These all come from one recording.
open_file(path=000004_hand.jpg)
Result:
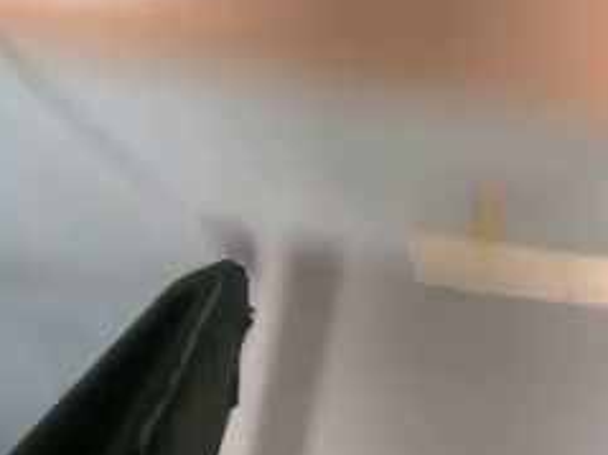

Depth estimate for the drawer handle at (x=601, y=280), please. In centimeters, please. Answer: 32.1 centimetres
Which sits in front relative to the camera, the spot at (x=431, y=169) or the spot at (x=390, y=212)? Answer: The spot at (x=431, y=169)
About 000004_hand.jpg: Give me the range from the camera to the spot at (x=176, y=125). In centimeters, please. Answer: 27.4 centimetres
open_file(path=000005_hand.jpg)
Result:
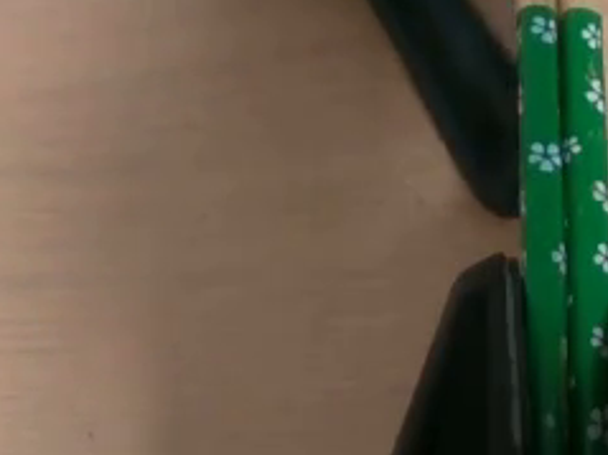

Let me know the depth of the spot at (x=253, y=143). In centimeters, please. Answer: 18.0 centimetres
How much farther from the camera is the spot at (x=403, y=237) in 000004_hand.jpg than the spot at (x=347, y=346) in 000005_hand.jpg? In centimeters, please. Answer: 17.6 centimetres
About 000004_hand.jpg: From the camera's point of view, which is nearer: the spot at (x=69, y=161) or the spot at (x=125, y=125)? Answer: The spot at (x=125, y=125)
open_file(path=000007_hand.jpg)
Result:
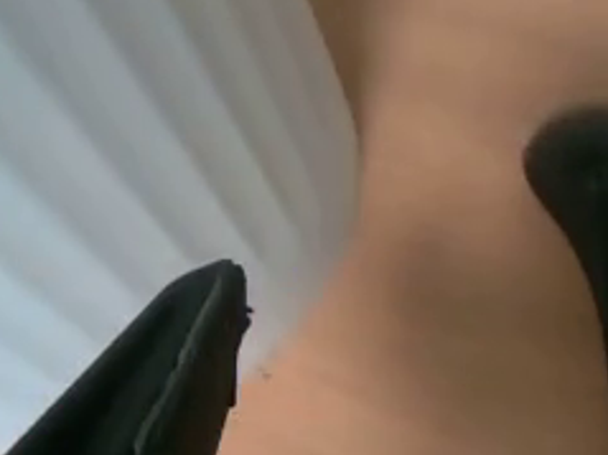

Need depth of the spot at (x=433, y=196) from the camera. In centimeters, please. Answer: 25.7 centimetres
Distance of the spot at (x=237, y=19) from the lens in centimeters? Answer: 17.2 centimetres
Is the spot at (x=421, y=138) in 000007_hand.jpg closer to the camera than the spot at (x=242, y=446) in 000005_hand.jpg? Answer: No
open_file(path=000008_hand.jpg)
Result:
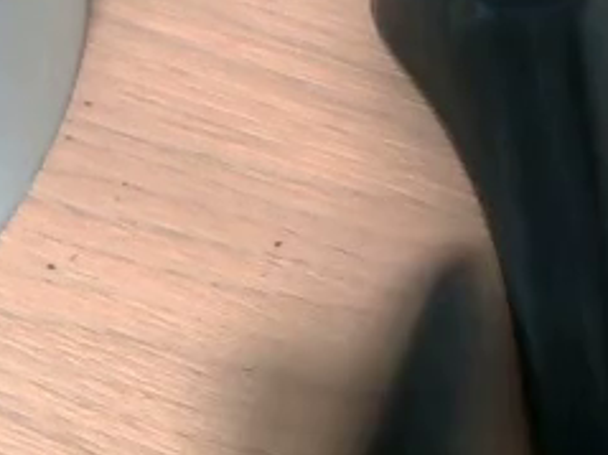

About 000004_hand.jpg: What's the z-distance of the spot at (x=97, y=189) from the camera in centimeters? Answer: 36.1 centimetres
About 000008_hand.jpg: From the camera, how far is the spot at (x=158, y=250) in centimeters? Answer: 14.0 centimetres
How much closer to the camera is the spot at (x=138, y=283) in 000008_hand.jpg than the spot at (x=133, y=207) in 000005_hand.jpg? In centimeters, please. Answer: 4.0 centimetres
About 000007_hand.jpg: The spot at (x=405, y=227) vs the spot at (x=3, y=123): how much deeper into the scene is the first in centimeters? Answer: 11.1 centimetres
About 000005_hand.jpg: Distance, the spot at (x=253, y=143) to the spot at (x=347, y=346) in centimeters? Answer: 4.8 centimetres
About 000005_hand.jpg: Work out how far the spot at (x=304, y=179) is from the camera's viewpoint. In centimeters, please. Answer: 17.5 centimetres
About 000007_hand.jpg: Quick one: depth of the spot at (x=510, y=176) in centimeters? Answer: 25.7 centimetres
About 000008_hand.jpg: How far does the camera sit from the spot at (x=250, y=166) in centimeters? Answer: 14.2 centimetres
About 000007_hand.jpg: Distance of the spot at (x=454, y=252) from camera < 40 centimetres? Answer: Yes
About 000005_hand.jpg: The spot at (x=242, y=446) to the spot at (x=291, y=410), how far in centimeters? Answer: 1.1 centimetres
